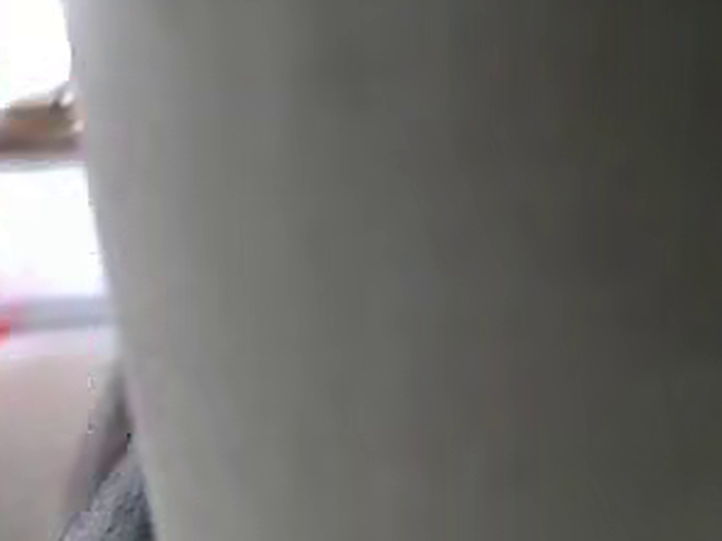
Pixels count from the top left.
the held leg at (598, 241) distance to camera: 0.044 m
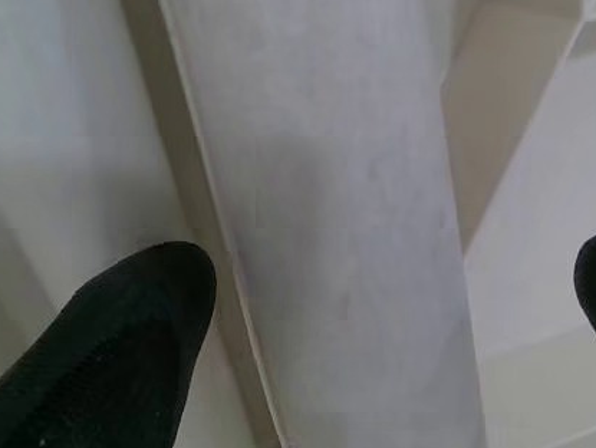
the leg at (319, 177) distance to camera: 0.085 m
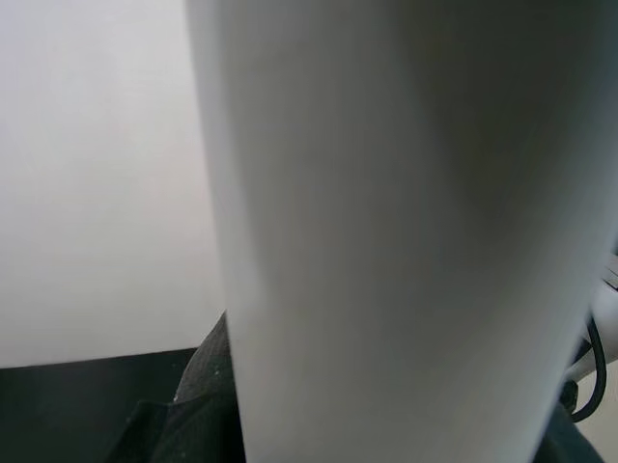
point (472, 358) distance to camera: 0.062 m
